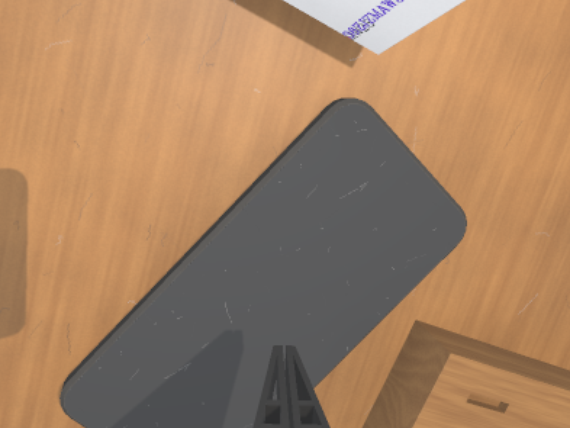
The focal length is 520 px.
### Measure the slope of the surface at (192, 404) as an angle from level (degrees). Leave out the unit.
0

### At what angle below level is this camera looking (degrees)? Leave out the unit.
69

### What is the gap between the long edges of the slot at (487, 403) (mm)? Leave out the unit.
4

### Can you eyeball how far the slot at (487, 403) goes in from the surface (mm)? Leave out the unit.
4

